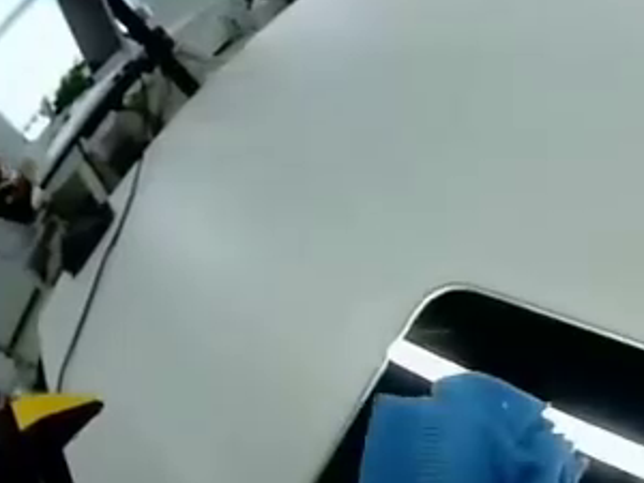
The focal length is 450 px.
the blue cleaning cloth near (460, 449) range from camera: 0.099m.
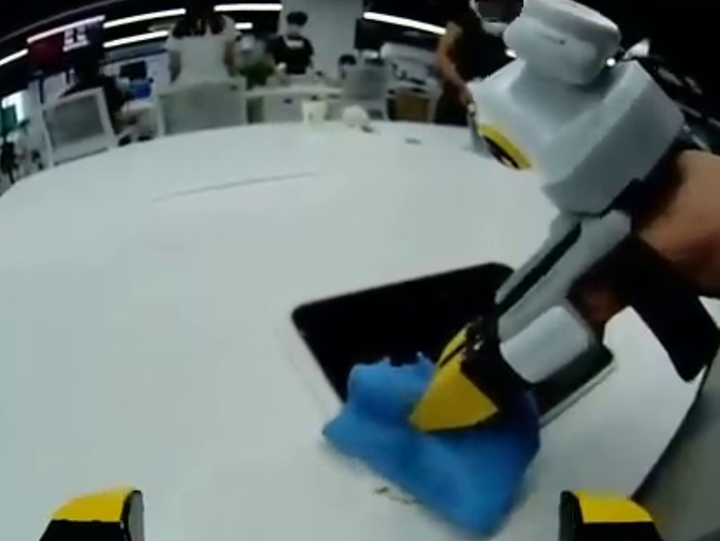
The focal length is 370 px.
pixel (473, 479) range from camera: 0.148m.
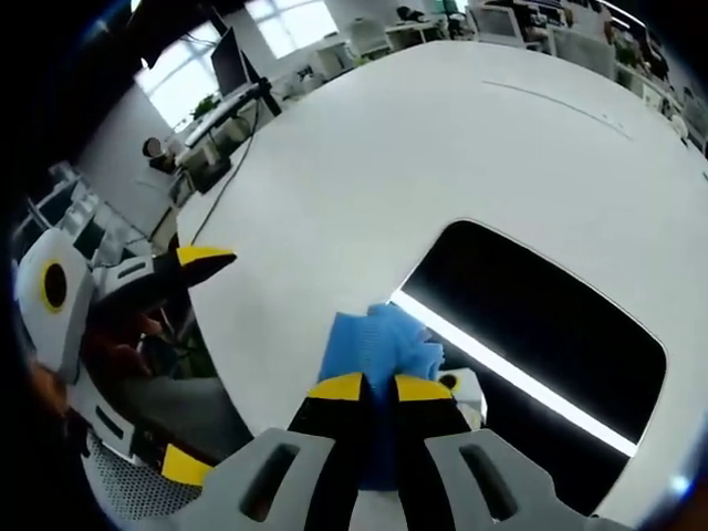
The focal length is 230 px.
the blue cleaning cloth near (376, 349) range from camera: 0.109m.
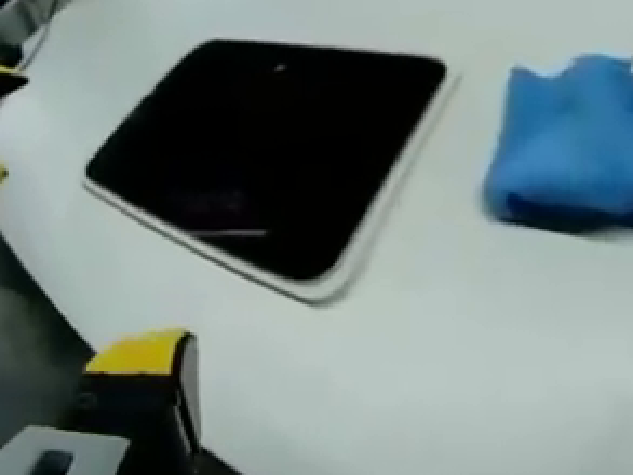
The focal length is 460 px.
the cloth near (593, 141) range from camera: 0.164m.
